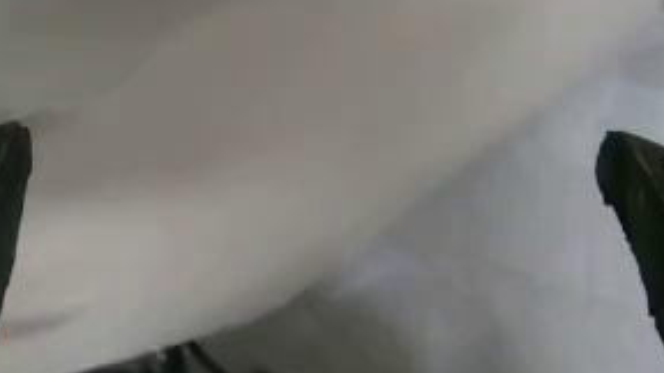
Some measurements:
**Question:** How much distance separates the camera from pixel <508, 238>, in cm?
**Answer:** 70.5

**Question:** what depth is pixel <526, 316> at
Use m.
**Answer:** 0.695

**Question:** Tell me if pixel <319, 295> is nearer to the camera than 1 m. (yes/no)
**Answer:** yes

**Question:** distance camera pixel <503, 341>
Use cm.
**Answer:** 69.6

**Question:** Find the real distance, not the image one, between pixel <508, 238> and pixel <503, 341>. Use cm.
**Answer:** 9.4

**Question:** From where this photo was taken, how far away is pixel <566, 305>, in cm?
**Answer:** 69.1

